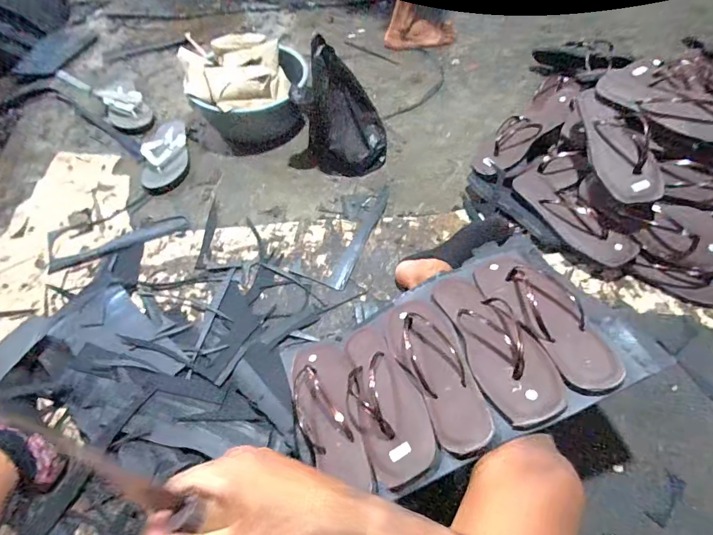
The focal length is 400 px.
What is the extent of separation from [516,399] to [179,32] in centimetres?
148.6

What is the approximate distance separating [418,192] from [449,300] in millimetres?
372

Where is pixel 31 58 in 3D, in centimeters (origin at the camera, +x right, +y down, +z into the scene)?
(-95.1, -61.2, 116.5)

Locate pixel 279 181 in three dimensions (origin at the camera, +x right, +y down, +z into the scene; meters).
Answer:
(-0.182, -0.203, 0.937)

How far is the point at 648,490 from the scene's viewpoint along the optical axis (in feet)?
1.82

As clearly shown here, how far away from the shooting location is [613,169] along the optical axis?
2.328ft

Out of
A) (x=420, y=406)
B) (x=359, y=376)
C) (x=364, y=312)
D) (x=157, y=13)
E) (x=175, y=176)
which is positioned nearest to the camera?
(x=420, y=406)

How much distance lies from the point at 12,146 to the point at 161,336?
771mm

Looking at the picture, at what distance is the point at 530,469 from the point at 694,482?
32.8 cm

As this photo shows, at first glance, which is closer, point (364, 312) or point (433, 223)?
point (364, 312)

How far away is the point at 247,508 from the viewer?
222 millimetres

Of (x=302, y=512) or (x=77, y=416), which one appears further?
(x=77, y=416)

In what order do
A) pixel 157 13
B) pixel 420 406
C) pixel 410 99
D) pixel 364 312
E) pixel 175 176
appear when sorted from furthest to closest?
pixel 157 13 → pixel 410 99 → pixel 175 176 → pixel 364 312 → pixel 420 406

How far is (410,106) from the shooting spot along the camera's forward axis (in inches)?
42.85

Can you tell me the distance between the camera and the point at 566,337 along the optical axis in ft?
1.67

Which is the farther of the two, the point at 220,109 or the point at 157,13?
the point at 157,13

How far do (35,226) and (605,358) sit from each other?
1068 millimetres

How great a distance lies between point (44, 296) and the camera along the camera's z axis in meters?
0.76

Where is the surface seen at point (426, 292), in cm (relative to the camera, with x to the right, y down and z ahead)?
(11.6, 4.1, 65.3)

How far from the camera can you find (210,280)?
0.78m

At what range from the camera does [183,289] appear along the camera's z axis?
0.77 meters

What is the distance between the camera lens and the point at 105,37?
1252 mm

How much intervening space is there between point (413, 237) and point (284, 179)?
34.4 centimetres
